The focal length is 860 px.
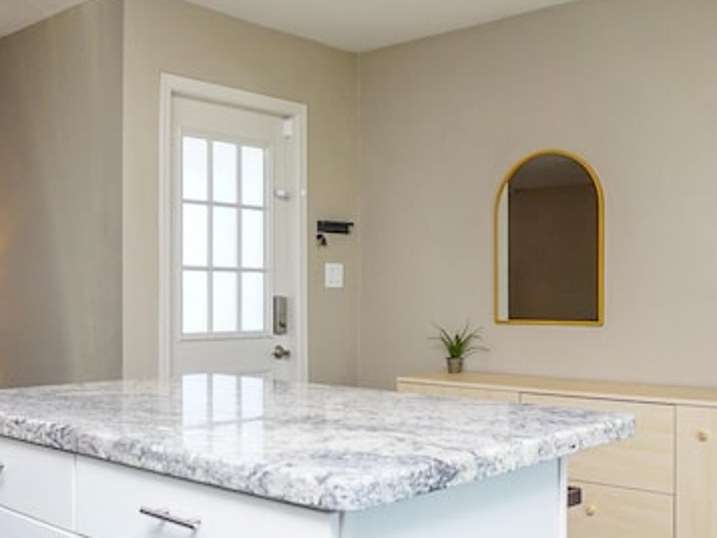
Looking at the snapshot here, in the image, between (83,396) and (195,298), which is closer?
(83,396)

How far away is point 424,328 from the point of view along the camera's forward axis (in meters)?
4.44

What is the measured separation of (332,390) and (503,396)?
5.78ft

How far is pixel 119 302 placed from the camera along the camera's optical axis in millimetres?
3549

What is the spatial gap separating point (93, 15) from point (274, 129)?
41.2 inches

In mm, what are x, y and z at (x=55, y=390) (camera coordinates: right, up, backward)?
(-732, -293, -2009)

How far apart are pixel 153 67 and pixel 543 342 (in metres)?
2.12

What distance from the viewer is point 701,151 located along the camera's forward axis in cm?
367

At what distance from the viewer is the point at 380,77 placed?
4.67m

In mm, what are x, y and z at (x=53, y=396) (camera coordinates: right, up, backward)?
(-688, -288, -1877)

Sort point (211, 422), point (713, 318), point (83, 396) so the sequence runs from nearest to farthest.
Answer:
point (211, 422)
point (83, 396)
point (713, 318)

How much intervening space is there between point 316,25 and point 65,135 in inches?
51.5

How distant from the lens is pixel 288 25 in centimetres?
418

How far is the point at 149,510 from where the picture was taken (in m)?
1.28

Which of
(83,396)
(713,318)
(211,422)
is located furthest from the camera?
(713,318)

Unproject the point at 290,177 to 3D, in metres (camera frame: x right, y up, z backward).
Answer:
(-0.35, 0.46, -4.39)

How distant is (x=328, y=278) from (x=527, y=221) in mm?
1050

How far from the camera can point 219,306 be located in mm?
4035

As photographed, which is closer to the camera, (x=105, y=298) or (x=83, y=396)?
(x=83, y=396)

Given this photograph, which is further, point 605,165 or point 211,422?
point 605,165

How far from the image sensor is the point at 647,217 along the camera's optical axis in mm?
3791

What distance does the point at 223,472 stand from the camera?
1.13 meters

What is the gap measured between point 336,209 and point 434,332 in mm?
828
